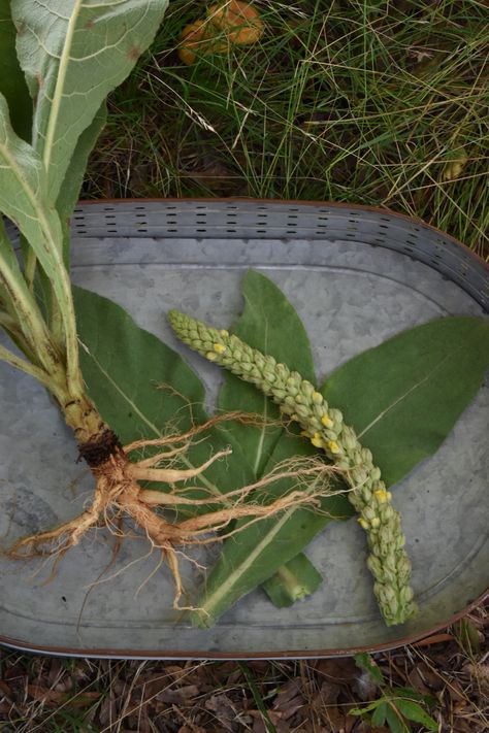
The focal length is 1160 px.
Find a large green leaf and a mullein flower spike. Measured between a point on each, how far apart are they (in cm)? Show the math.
Large green leaf: pixel (263, 457), depth ~ 81.4 cm
Mullein flower spike: pixel (335, 450), depth ~ 78.4 cm
Gap across the image ~ 4.9 cm
Depth gap = 81.4 - 78.4 = 3.0 cm
Distance = sqrt(gap across the image**2 + depth gap**2) = sqrt(4.9**2 + 3.0**2) = 5.7 cm
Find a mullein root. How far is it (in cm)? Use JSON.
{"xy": [143, 500], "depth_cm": 79.0}
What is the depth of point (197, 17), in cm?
88.6
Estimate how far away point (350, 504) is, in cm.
81.0
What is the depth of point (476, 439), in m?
0.828
